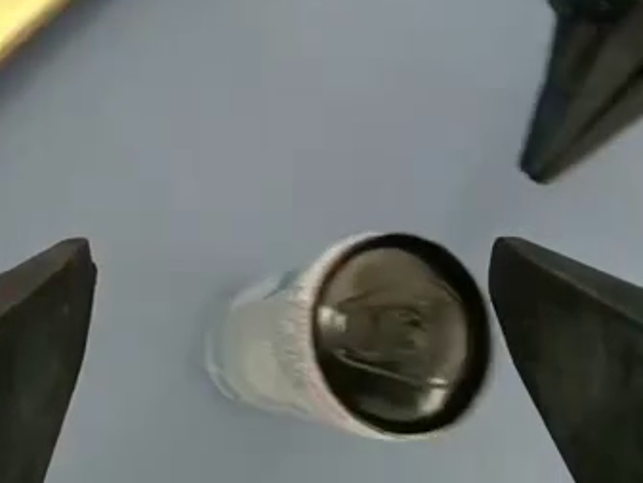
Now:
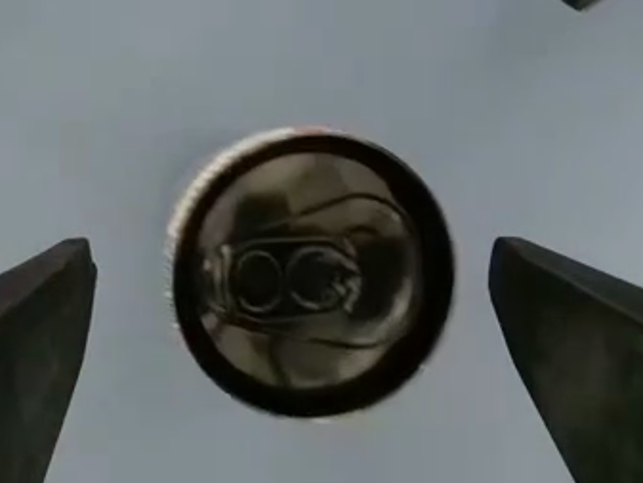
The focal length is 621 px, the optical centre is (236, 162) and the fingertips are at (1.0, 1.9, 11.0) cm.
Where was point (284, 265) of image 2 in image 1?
[382, 326]
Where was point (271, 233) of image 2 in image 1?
[369, 301]
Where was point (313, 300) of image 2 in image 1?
[400, 348]
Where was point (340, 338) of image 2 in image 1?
[419, 385]
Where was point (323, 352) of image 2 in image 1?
[408, 394]
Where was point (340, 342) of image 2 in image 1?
[419, 388]
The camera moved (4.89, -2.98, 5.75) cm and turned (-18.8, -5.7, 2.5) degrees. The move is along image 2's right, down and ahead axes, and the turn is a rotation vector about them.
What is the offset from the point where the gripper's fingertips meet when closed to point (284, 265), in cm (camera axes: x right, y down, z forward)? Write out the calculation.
Match in image 1: (382, 326)
Lens distortion: small
Without the rotation = (382, 326) rotated by (18.8, 5.7, -2.5) degrees = (447, 112)
Disparity in x = 447 - 284 = 163 px
Pixels from centre = 447 - 236 = 211 px
Depth = (focal length · move right - pixels from centre · move ahead) / disparity = (621 · 4.89 - 211 · 5.75) / 163 = (3036.69 - 1213.25) / 163 = 1823.44 / 163 = 11.2 cm
Right of the camera = (x - centre x) · depth / focal length = (284 - 236) · 11.2 / 621 = 0.9 cm
Down from the camera = (y - centre y) · depth / focal length = (265 - 162) · 11.2 / 621 = 1.9 cm
Offset = (right, down, depth) - fingertips = (0.9, 1.9, 11.2) - (1.0, 1.9, 11.0) = (-0.1, 0.0, 0.2) cm
Would the fingertips close on that exact spot? yes
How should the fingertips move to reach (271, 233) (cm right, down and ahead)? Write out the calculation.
Match in image 1: (369, 301)
Lens distortion: small
Without the rotation = (369, 301) rotated by (18.8, 5.7, -2.5) degrees = (434, 88)
Disparity in x = 434 - 271 = 163 px
Pixels from centre = 434 - 236 = 198 px
Depth = (focal length · move right - pixels from centre · move ahead) / disparity = (621 · 4.89 - 198 · 5.75) / 163 = (3036.69 - 1138.5) / 163 = 1898.19 / 163 = 11.6 cm
Right of the camera = (x - centre x) · depth / focal length = (271 - 236) · 11.6 / 621 = 0.7 cm
Down from the camera = (y - centre y) · depth / focal length = (233 - 162) · 11.6 / 621 = 1.3 cm
Offset = (right, down, depth) - fingertips = (0.7, 1.3, 11.6) - (1.0, 1.9, 11.0) = (-0.3, -0.6, 0.6) cm
Would the fingertips close on that exact spot? maybe
